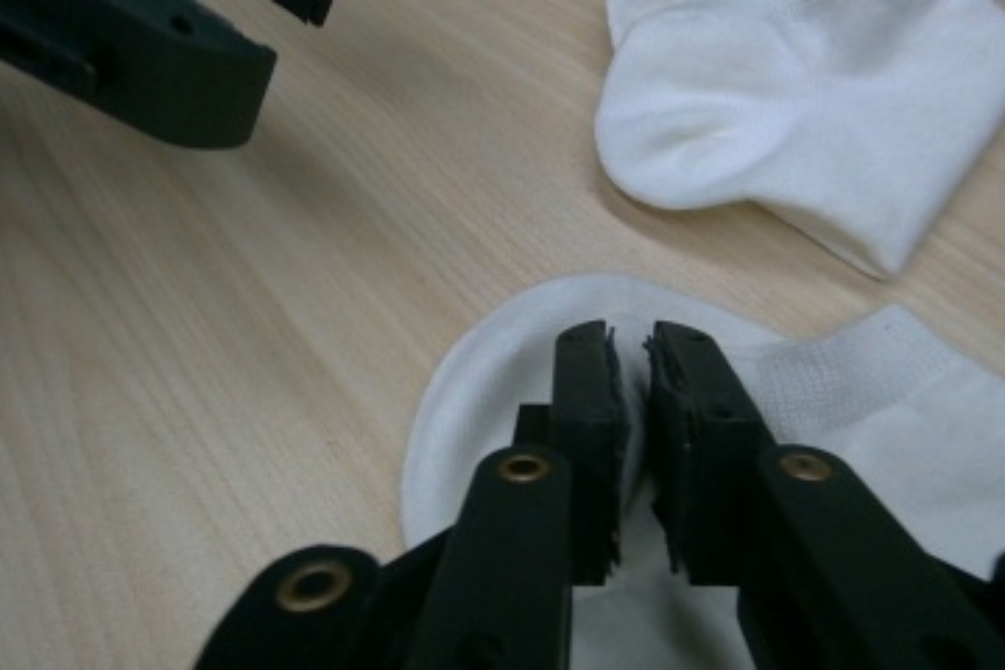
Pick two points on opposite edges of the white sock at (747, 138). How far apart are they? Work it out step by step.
Actual span ≈ 8.7 cm
Edge pixels: (596, 138), (989, 138)
Span in the image = 989 - 596 = 393 px
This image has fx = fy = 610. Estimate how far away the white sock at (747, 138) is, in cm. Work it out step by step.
Distance from the camera = focal length * actual span / span in the image = 610 * 8.7 / 393 = 13.5 cm
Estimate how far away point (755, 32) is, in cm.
14.4
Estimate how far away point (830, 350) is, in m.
0.096
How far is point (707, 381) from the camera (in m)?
0.079
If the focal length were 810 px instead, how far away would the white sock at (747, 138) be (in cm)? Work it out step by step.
Distance from the camera = focal length * actual span / span in the image = 810 * 8.7 / 393 = 17.9 cm
